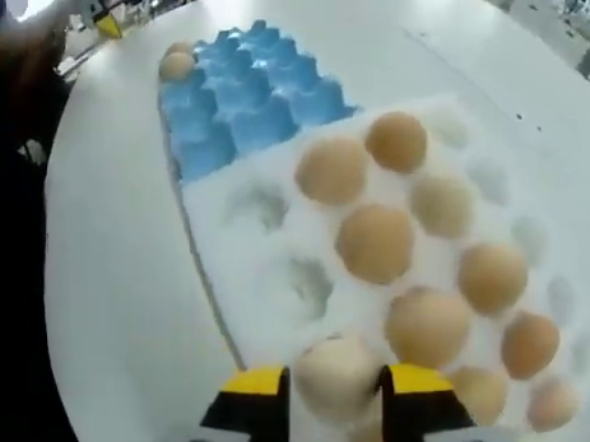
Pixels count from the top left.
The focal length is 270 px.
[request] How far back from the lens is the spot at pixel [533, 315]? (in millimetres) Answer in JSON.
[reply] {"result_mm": 98}
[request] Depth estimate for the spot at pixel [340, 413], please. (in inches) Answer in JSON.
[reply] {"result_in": 4.0}
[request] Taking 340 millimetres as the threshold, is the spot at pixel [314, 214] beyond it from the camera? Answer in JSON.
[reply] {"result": false}
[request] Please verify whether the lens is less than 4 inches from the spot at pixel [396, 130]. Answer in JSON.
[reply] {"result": false}
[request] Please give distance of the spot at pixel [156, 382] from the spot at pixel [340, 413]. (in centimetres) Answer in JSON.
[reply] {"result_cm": 12.9}
